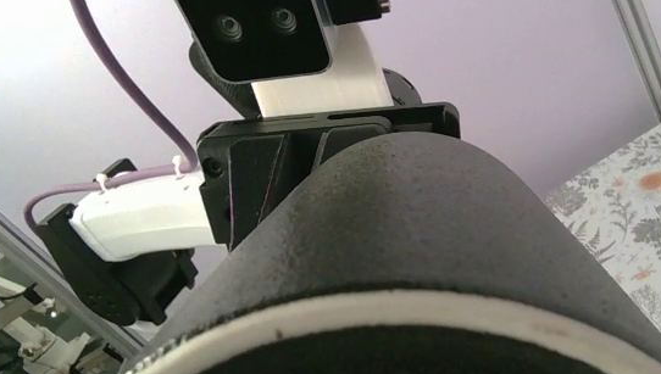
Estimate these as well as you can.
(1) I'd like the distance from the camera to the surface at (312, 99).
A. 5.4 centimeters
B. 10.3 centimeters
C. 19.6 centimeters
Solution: C
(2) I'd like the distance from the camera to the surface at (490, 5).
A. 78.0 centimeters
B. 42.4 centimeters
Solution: A
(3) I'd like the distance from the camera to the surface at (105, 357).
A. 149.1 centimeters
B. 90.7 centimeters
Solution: A
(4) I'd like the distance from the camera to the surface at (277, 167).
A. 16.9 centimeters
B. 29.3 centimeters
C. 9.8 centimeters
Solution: A
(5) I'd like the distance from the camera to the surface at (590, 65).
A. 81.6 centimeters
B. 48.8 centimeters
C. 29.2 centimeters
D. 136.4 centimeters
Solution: A
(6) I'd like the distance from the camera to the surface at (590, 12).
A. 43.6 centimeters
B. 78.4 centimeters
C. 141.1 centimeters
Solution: B
